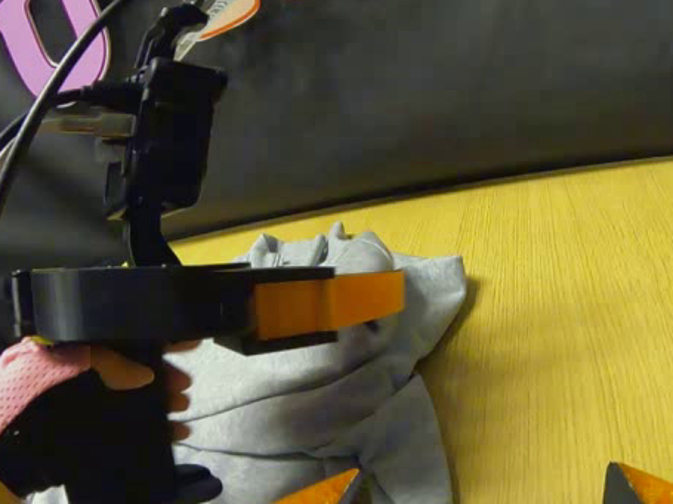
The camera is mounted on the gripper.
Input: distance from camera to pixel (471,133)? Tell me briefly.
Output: Pixel (471,133) lies at roughly 562 mm from the camera.
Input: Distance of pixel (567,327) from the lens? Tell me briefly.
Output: The distance from the camera to pixel (567,327) is 324 mm.
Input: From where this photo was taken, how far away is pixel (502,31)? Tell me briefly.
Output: The camera is separated from pixel (502,31) by 486 mm.
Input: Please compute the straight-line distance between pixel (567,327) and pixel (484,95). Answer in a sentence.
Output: Taking depth into account, pixel (567,327) and pixel (484,95) are 353 mm apart.
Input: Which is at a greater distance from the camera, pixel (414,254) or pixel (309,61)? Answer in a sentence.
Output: Comparing pixel (309,61) and pixel (414,254), the more distant object is pixel (309,61).
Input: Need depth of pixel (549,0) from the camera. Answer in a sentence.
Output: From where the picture was taken, pixel (549,0) is about 449 mm away.
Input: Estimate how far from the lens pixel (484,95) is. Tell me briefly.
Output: The image puts pixel (484,95) at a depth of 531 mm.
